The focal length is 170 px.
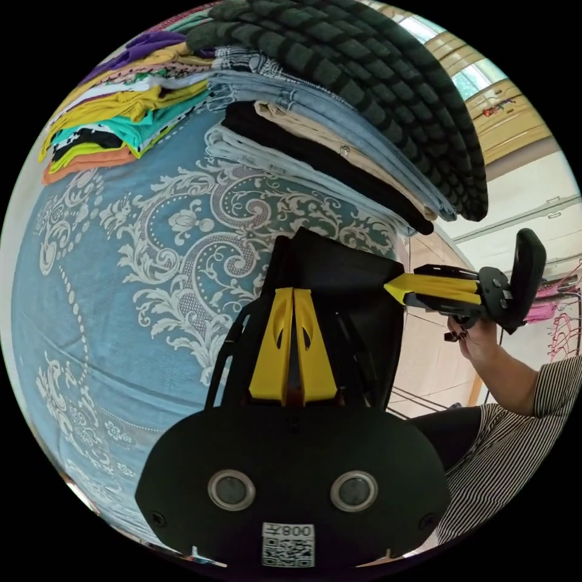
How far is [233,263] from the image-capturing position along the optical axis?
0.653 feet

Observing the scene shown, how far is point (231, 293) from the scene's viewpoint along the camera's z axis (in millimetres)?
196

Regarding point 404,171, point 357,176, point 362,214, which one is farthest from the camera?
point 362,214

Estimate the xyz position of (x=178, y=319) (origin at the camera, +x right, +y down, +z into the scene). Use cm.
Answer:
(-13.8, 2.9, 17.4)

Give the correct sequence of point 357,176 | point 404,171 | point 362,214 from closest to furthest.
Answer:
1. point 404,171
2. point 357,176
3. point 362,214

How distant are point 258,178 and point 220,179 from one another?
2.22 inches

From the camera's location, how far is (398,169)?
16.0cm

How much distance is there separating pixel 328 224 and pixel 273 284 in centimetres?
12.9

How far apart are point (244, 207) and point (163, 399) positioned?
0.913 ft

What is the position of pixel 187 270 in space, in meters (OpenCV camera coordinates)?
(-0.131, -0.031, 0.182)

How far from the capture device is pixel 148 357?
155mm

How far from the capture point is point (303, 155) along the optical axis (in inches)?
7.22

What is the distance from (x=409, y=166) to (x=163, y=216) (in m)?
0.33

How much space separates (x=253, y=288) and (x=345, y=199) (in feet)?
0.69

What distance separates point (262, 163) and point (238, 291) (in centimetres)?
18.8

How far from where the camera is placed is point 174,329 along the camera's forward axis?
0.560 ft

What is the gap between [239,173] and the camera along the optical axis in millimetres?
211

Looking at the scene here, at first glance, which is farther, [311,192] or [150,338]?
[311,192]

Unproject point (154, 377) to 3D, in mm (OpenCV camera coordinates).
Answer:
(-176, 103, 154)

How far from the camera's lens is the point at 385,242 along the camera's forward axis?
0.27 metres

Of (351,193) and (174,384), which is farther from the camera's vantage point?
(351,193)

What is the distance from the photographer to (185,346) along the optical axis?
0.567ft
